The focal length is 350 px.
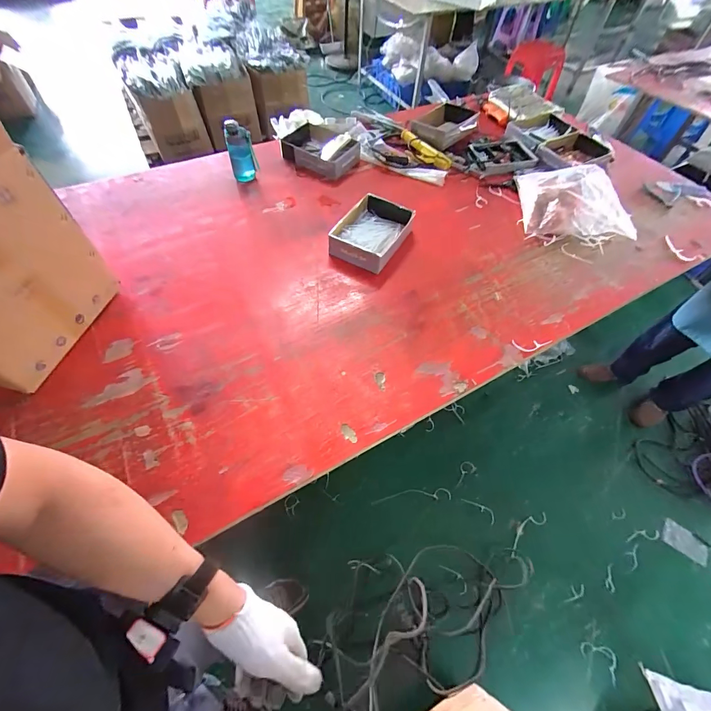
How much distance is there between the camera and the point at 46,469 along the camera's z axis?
344 millimetres

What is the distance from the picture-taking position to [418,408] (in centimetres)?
78.6

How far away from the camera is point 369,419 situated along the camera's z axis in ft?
2.528

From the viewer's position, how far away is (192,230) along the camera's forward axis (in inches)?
43.00

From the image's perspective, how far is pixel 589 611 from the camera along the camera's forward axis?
4.093 feet

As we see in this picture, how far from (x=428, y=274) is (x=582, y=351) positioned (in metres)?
1.280

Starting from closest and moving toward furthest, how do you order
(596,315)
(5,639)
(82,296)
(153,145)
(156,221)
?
(5,639)
(82,296)
(596,315)
(156,221)
(153,145)

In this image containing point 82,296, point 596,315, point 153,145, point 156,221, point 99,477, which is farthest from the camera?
point 153,145

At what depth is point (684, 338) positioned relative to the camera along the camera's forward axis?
1430 mm

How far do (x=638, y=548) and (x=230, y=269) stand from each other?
181.0 centimetres

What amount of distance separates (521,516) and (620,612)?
0.424 m

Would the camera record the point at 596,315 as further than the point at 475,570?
No

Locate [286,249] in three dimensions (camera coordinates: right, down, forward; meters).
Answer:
(-0.221, -0.337, 1.116)

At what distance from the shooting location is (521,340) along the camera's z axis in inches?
35.89

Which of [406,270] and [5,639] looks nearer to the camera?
[5,639]

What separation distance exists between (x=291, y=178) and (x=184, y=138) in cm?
137.9

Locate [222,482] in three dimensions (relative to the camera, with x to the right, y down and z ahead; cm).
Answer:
(-26.2, 25.0, 69.3)

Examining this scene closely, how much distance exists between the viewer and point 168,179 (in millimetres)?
1196

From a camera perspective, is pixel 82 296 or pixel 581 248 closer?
pixel 82 296

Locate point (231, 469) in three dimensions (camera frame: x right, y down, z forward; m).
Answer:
(-0.250, 0.230, 0.707)

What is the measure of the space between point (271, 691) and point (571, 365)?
186.4cm

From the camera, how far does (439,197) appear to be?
122.1 cm

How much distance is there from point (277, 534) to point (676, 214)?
1.883 m
